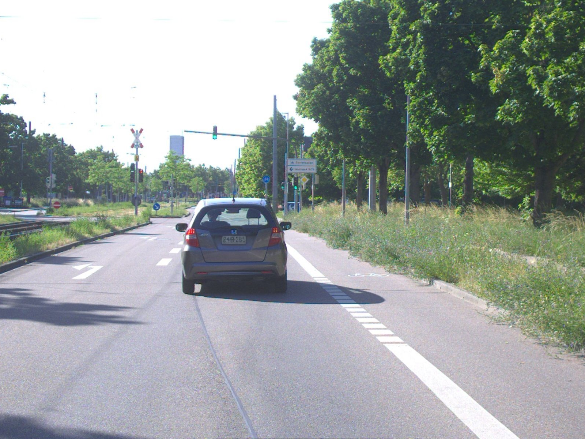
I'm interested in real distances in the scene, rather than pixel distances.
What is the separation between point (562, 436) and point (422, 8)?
28.8 m

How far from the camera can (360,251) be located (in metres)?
30.0

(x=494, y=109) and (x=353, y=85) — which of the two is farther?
(x=353, y=85)

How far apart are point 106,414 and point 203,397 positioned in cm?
107

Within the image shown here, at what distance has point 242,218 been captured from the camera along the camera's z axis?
18.8 meters

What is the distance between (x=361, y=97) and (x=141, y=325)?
1754 inches

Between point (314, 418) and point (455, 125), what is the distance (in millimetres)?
27159

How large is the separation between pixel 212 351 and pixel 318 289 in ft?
27.6

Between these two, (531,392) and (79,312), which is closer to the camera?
(531,392)

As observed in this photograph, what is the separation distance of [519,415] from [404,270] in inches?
604

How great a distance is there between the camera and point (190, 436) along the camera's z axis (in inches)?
318

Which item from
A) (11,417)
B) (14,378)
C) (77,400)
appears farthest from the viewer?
(14,378)

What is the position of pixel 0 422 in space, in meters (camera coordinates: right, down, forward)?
(-1.99, 1.37, 8.55)

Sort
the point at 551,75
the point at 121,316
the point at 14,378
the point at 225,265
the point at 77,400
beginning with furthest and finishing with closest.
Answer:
1. the point at 551,75
2. the point at 225,265
3. the point at 121,316
4. the point at 14,378
5. the point at 77,400

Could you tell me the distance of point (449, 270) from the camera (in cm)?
2067

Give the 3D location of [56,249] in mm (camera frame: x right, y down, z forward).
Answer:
(-6113, 764, 32506)

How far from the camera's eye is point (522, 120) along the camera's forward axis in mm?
32955

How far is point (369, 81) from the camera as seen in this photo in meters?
58.0

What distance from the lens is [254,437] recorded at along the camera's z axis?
8.12 m

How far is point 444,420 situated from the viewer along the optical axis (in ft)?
28.6

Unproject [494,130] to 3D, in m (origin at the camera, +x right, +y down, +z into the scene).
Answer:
(5.94, -2.61, 36.71)

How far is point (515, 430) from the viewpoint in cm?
827
